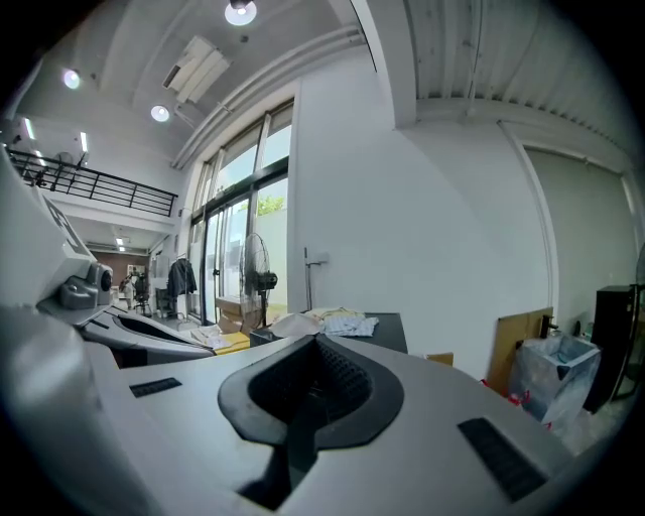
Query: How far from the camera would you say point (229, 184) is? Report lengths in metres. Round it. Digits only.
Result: 2.39
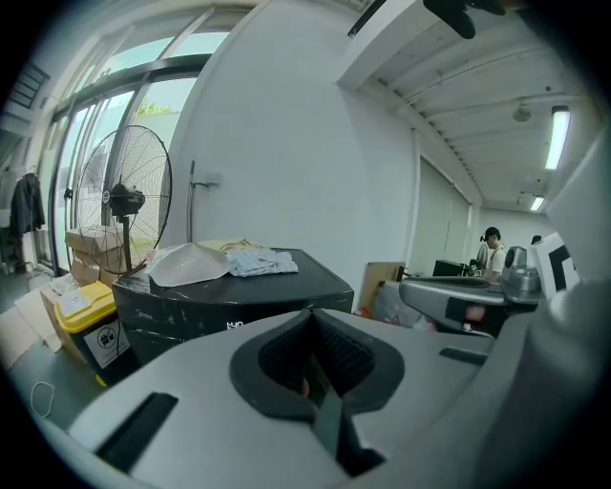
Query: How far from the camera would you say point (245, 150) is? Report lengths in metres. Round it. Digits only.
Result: 0.80
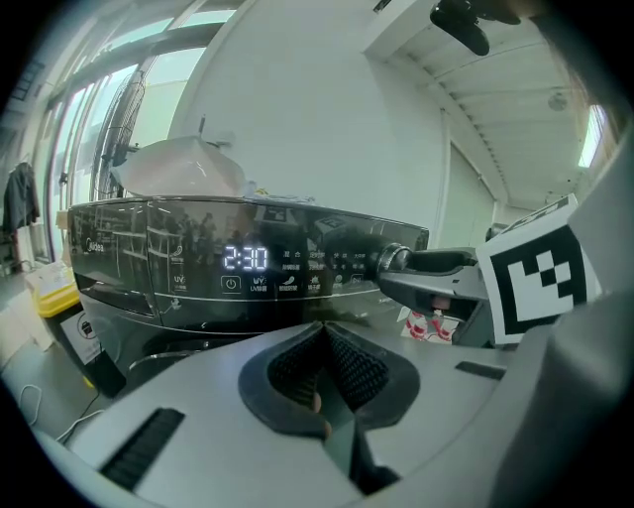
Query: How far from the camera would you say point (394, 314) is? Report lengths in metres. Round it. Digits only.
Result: 0.23
